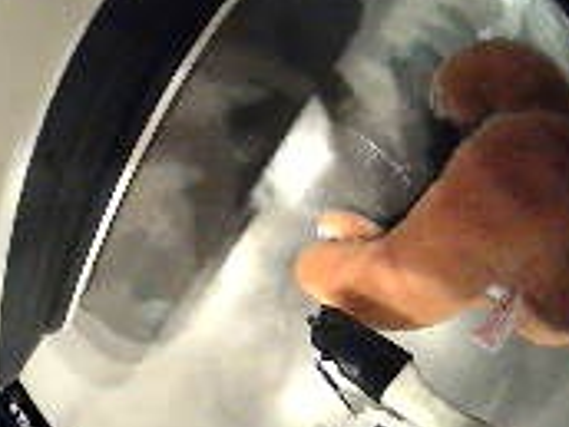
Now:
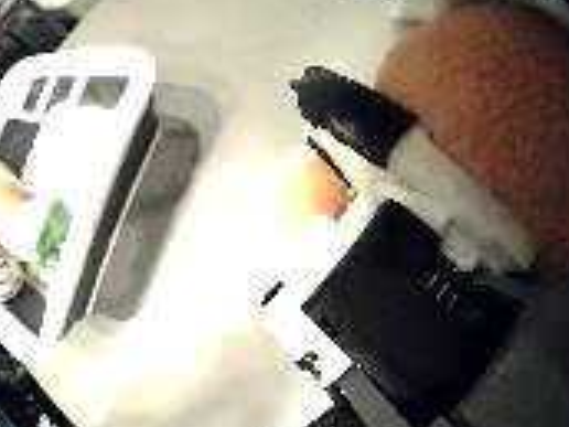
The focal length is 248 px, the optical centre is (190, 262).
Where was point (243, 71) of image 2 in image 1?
out of view
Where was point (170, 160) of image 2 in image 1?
[283, 15]
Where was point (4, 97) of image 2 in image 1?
out of view
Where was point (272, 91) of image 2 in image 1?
out of view
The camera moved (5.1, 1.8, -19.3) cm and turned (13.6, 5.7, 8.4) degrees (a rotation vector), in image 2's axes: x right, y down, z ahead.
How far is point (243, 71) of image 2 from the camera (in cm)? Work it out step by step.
In image 1: out of view, so can't triangulate
Depth by eye ≈ 29.5 cm
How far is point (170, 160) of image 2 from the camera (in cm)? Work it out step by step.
In image 1: (283, 15)
Lens distortion: too large to triangulate
Depth by eye ≈ 32.8 cm
